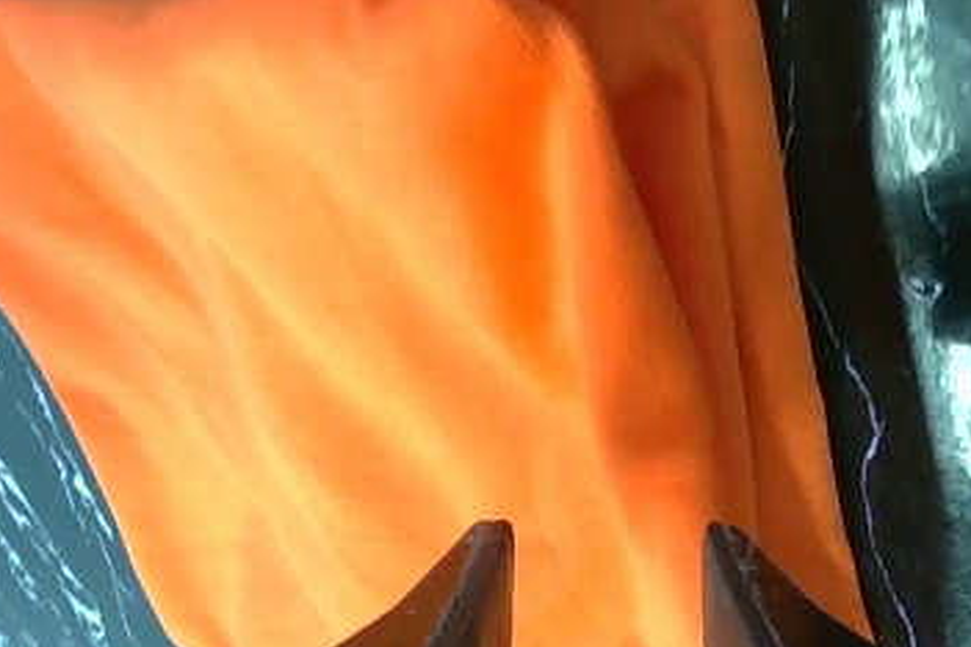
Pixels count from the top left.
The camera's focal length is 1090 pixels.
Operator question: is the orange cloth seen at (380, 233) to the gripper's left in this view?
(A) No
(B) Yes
B

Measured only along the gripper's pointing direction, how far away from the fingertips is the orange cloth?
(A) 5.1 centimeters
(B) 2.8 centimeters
A

